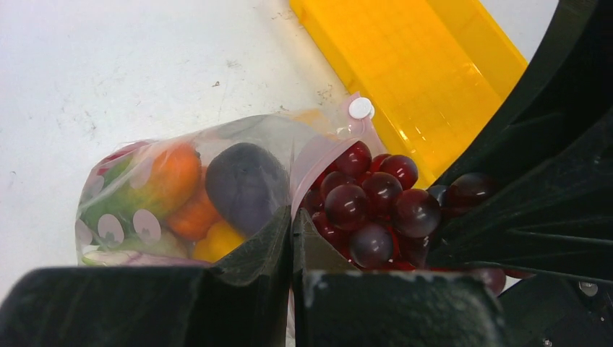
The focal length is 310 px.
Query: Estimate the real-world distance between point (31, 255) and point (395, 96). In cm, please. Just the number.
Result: 49.5
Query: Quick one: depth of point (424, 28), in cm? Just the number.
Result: 50.5
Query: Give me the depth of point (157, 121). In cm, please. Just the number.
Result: 39.9
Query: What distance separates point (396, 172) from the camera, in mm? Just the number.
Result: 150
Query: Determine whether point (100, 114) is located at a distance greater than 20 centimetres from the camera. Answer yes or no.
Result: Yes.
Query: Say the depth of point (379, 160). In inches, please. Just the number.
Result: 6.3
